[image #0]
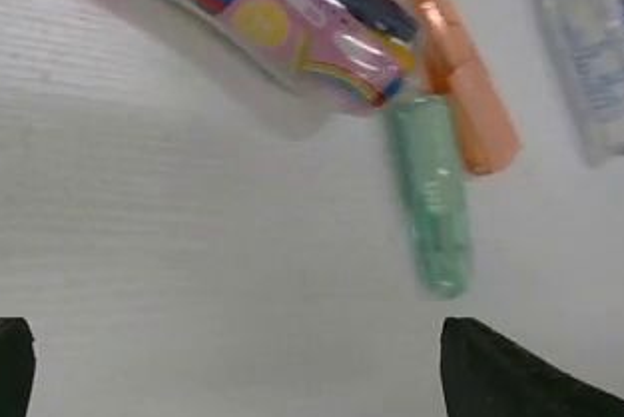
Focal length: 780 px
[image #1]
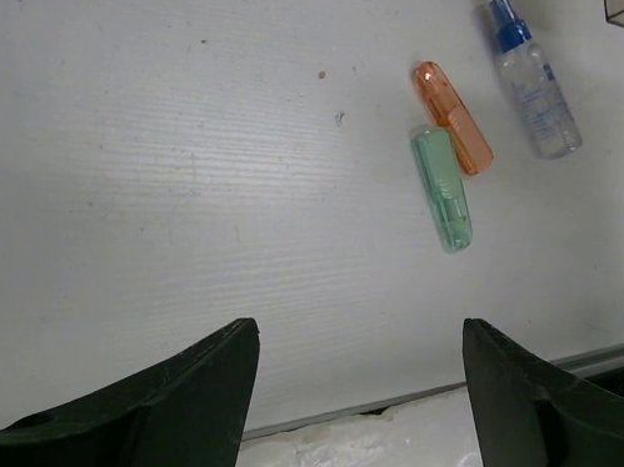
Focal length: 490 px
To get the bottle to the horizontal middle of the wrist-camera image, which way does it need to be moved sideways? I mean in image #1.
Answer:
left
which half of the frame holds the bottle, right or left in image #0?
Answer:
right
